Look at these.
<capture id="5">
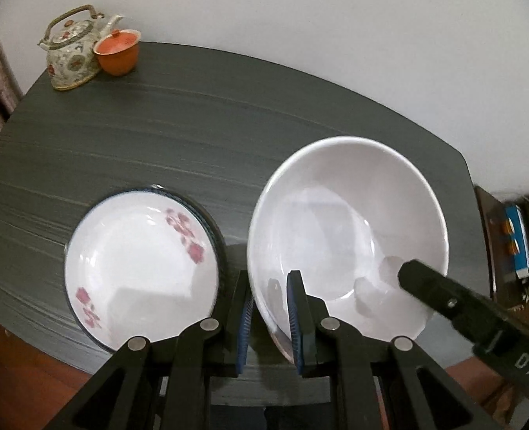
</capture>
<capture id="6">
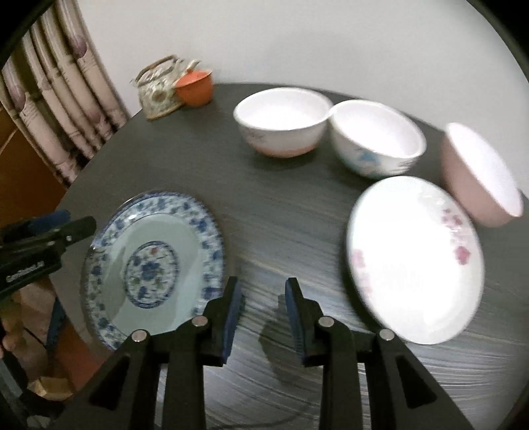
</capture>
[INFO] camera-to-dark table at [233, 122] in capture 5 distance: 0.328m
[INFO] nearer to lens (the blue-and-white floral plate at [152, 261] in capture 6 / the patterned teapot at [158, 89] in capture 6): The blue-and-white floral plate
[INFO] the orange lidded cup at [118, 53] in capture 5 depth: 0.253m
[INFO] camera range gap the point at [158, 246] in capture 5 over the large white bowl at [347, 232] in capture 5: 0.072m
